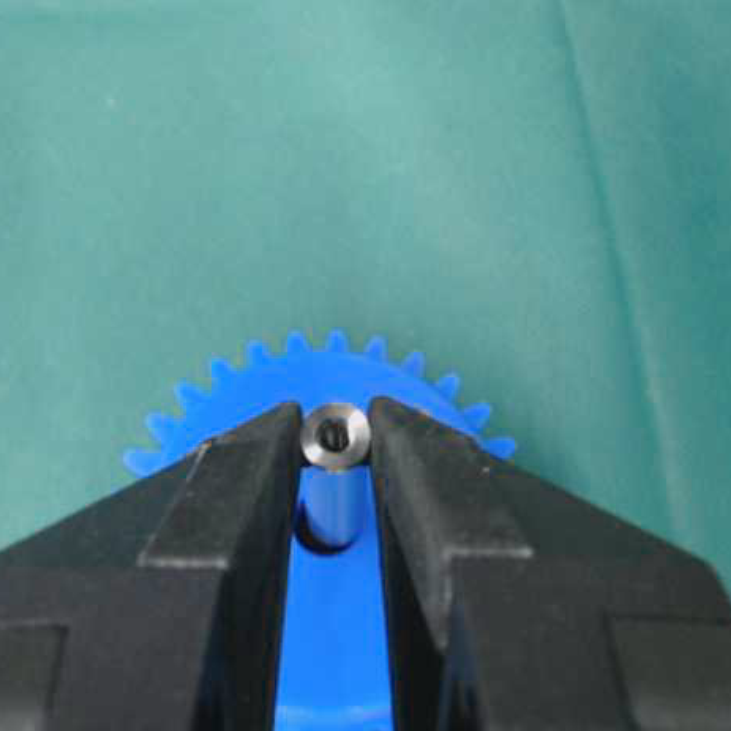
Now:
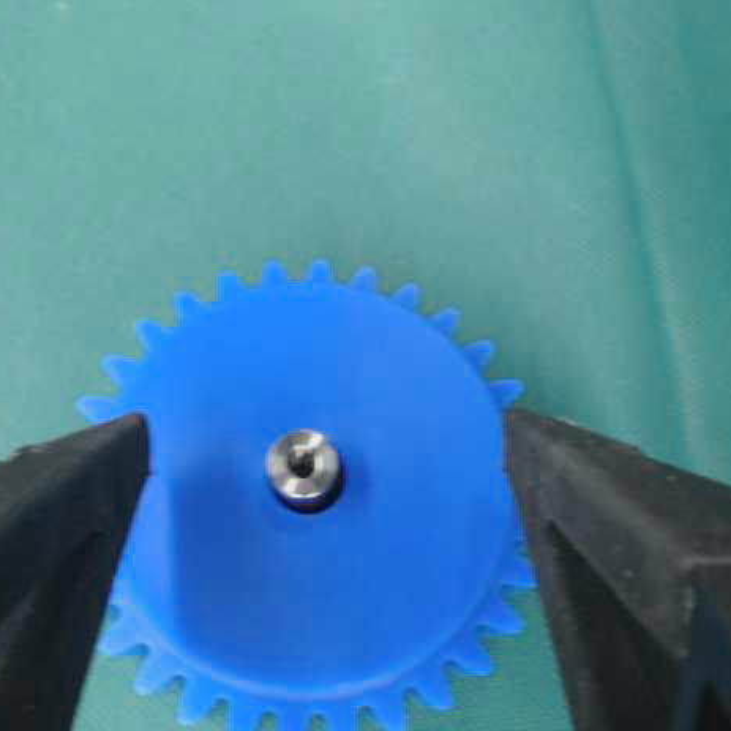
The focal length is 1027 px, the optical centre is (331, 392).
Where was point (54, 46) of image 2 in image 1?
[102, 137]
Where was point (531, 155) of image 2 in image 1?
[527, 237]
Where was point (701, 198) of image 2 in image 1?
[681, 276]
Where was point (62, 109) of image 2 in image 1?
[109, 193]
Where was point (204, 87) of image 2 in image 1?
[235, 174]
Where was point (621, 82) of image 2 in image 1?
[609, 172]
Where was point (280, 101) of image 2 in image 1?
[303, 188]
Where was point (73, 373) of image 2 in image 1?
[116, 429]
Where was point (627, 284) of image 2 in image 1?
[613, 354]
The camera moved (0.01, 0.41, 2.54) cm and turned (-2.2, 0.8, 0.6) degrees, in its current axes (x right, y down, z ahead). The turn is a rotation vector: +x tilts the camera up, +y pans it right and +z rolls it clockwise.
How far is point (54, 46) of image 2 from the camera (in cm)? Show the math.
In image 1: (102, 137)
Lens distortion: small
Without the rotation = (102, 137) rotated by (2.2, -0.8, -0.6) degrees = (82, 96)
Parallax in y = 96 - 46 = 50 px
Pixels from centre = 96 - 392 = -296 px
Depth = (focal length · move down - pixels from centre · move ahead) / parallax = (1027 · 0.41 - (-296) · 2.54) / 50 = (421.07 - (-751.84)) / 50 = 1172.91 / 50 = 23.5 cm
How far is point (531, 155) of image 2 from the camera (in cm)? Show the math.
In image 1: (527, 237)
Lens distortion: small
Without the rotation = (527, 237) rotated by (2.2, -0.8, -0.6) degrees = (512, 195)
Parallax in y = 195 - 155 = 40 px
Pixels from centre = 195 - 392 = -197 px
Depth = (focal length · move down - pixels from centre · move ahead) / parallax = (1027 · 0.41 - (-197) · 2.54) / 40 = (421.07 - (-500.38)) / 40 = 921.45 / 40 = 23.0 cm
